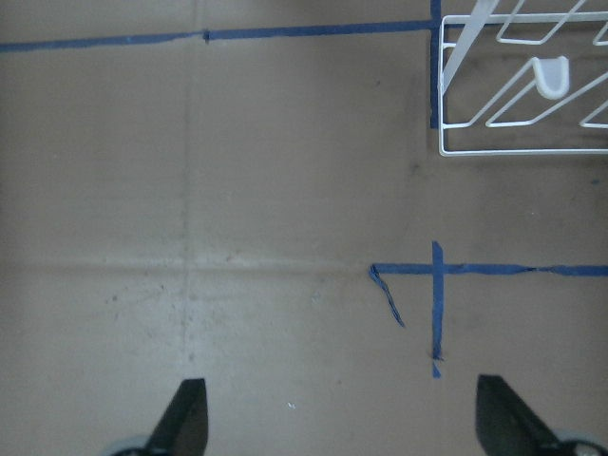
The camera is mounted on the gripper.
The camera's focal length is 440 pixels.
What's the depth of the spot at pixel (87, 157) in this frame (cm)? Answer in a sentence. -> The z-distance from the camera to the spot at pixel (87, 157) is 47.6 cm.
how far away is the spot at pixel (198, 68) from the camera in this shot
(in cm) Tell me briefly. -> The depth of the spot at pixel (198, 68) is 46.4 cm.
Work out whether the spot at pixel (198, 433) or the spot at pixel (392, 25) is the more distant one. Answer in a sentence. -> Between the spot at pixel (198, 433) and the spot at pixel (392, 25), the more distant from the lens is the spot at pixel (392, 25).
